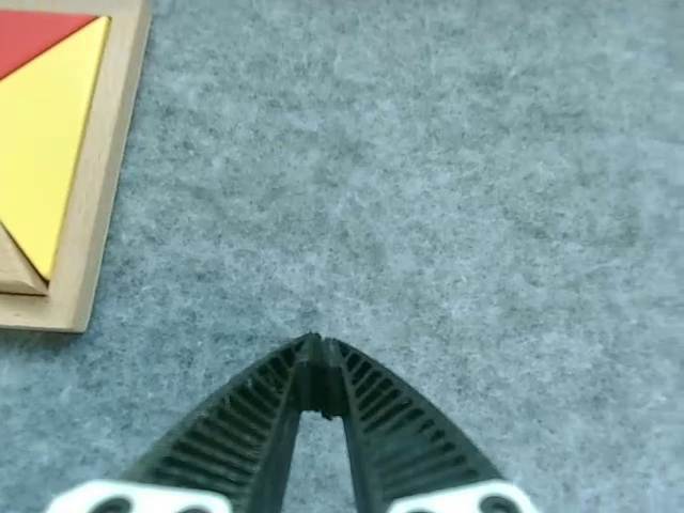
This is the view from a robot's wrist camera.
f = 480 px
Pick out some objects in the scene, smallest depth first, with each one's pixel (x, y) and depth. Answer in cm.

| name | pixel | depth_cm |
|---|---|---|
| natural wood block | [66, 306] | 13.9 |
| yellow triangle block | [45, 104] | 15.6 |
| wooden puzzle tray | [71, 70] | 16.0 |
| red triangle block | [24, 35] | 16.4 |

